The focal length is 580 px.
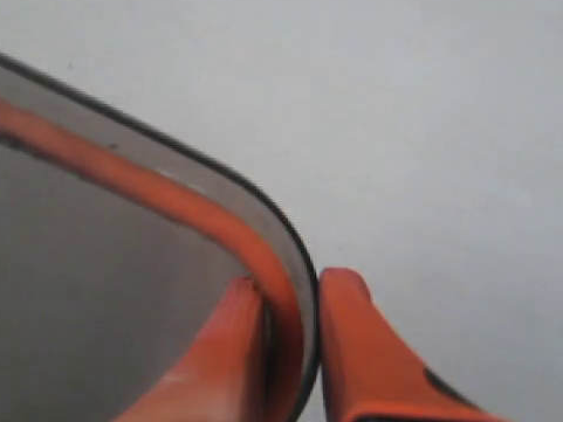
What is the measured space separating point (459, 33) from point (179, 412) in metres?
0.27

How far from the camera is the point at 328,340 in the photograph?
0.10 meters

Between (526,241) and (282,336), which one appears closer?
(282,336)

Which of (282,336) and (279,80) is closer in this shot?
(282,336)

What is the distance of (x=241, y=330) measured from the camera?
9.4cm

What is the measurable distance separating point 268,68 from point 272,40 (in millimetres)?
14

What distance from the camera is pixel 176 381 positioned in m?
0.08

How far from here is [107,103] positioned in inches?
10.32

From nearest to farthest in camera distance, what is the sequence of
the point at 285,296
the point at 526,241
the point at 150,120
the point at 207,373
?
the point at 207,373, the point at 285,296, the point at 150,120, the point at 526,241

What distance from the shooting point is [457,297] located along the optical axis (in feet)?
0.95

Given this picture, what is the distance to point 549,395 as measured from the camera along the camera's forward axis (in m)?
0.30

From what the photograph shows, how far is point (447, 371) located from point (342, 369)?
220mm

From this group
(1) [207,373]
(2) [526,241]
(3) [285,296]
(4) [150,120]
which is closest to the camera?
(1) [207,373]

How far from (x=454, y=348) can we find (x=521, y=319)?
3.9 cm

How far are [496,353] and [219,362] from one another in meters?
0.24

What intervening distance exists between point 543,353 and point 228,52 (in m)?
0.22

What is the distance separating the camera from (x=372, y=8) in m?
0.28

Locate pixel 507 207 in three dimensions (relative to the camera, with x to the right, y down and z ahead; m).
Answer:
(0.115, -0.002, 0.295)

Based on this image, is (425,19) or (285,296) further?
(425,19)

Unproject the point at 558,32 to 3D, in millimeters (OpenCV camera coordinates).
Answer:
(149, -96, 303)

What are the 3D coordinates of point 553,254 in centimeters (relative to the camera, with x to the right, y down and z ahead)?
(13.9, 2.2, 29.9)

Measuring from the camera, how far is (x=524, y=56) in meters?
0.30

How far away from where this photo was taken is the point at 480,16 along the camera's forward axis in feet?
0.97
